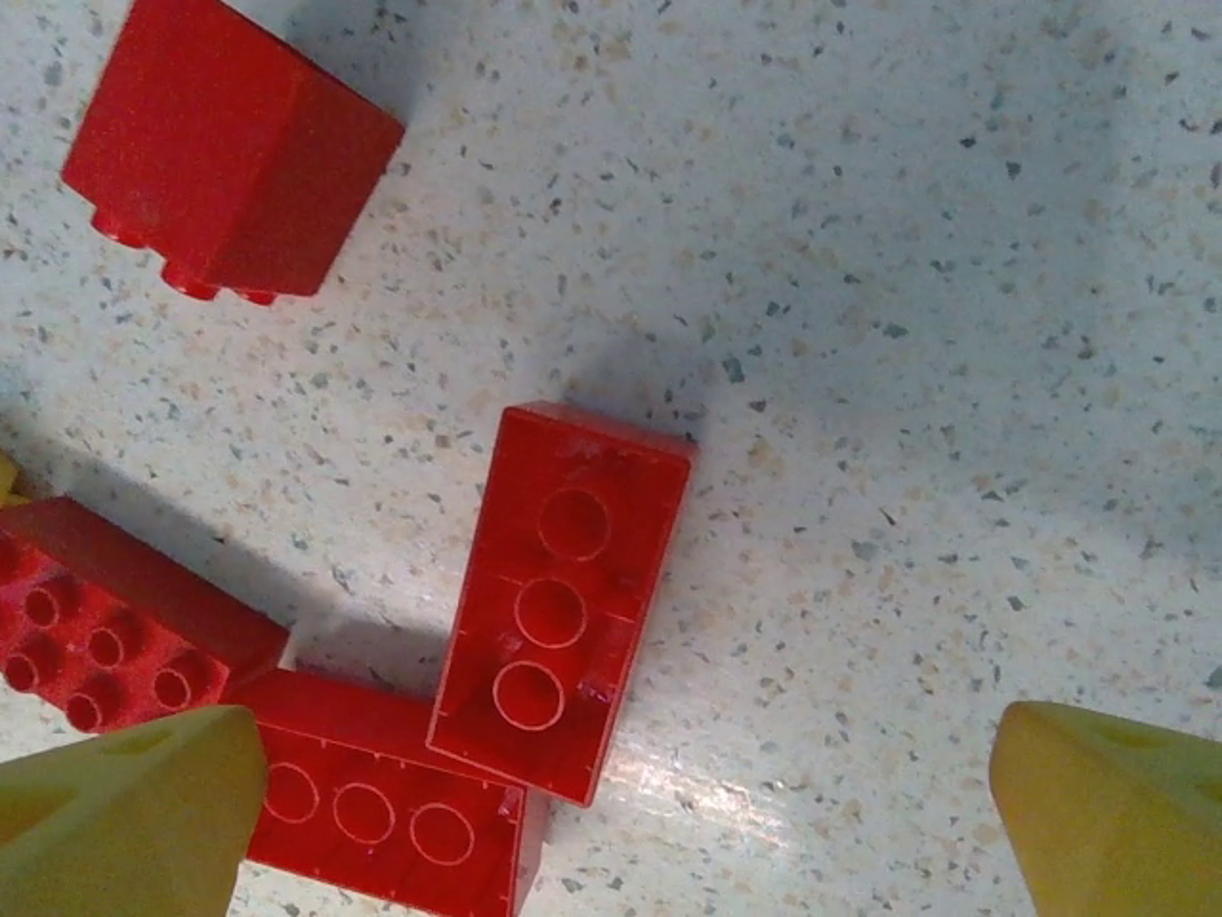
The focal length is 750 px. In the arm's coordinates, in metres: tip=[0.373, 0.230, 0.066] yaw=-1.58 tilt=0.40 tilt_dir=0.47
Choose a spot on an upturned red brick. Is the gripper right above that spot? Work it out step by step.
Upturned red brick: at (558, 602)
Where the gripper would land: (675, 615)
Error right in the picture ≈ -0.017 m
Error up in the picture ≈ 0.008 m
Picture right, in the arm's axes = (cos(yaw), sin(yaw)) = (cos(-1.58), sin(-1.58)) = (-0.009, -1.000)
Picture up, in the arm's axes = (-sin(yaw), cos(yaw)) = (1.000, -0.009)
Move = error right · picture right + error up · picture up = -0.017 · (-0.009, -1.000) + 0.008 · (1.000, -0.009) = (0.008, 0.017) m
Target = tip + move = (0.373, 0.230) + (0.008, 0.017) = (0.381, 0.247) m
Distance to move = √(0.008² + 0.017²) = 0.019 m
Lined up (within 0.02 m)? 0.019 < 0.02, so yes
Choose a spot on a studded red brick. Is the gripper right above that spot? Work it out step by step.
Studded red brick: at (96, 640)
Where the gripper would land: (675, 615)
Error right in the picture ≈ -0.113 m
Error up in the picture ≈ -0.005 m
Picture right, in the arm's axes = (cos(yaw), sin(yaw)) = (cos(-1.58), sin(-1.58)) = (-0.009, -1.000)
Picture up, in the arm's axes = (-sin(yaw), cos(yaw)) = (1.000, -0.009)
Move = error right · picture right + error up · picture up = -0.113 · (-0.009, -1.000) + (-0.005) · (1.000, -0.009) = (-0.004, 0.113) m
Target = tip + move = (0.373, 0.230) + (-0.004, 0.113) = (0.369, 0.343) m
Distance to move = √((-0.004)² + 0.113²) = 0.113 m
Lined up (within 0.02 m)? 0.113 ≥ 0.02, so no
